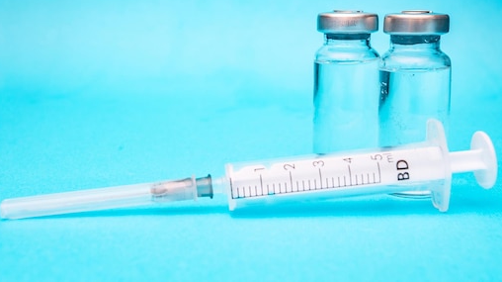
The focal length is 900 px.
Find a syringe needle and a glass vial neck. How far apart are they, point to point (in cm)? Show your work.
Syringe needle: pixel (106, 198), depth ≈ 25.6 cm
Glass vial neck: pixel (415, 42), depth ≈ 27.2 cm
Gap in the image plane ≈ 10.1 cm
Depth gap = 27.2 − 25.6 = 1.6 cm
Straight-line distance = √(gap in the image plane² + depth gap²) = √(10.1² + 1.6²) = 10.2 cm
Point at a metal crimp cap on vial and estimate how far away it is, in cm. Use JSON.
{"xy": [416, 23], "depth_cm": 26.3}
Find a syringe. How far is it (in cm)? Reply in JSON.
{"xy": [295, 179], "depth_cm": 25.8}
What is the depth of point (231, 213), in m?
0.26
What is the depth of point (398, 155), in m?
0.26
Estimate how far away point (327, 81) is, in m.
0.30
